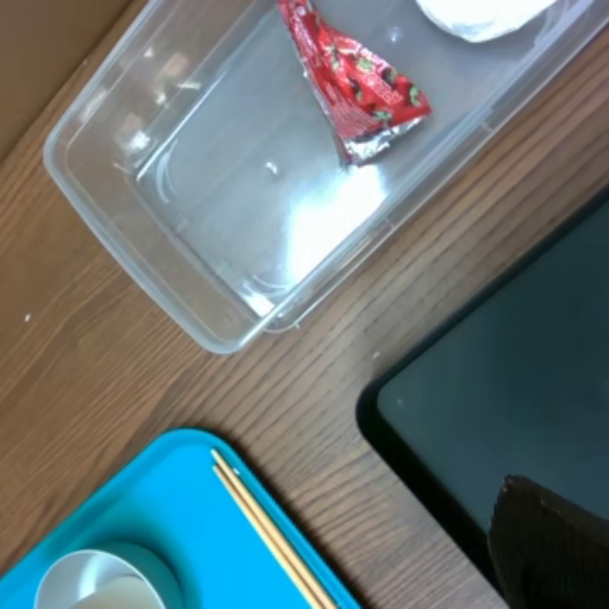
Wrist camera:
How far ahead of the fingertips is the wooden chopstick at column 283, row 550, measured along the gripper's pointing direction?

Still 21.9 cm.

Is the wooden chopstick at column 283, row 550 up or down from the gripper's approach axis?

Shift down.

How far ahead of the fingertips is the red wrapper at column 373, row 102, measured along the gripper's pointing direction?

Still 31.2 cm.

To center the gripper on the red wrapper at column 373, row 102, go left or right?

Right, no doubt.

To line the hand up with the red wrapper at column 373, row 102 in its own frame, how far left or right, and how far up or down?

You'd move 9.4 cm right and 4.1 cm up.

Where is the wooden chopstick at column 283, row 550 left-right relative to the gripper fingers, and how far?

Something like 4.0 cm right.

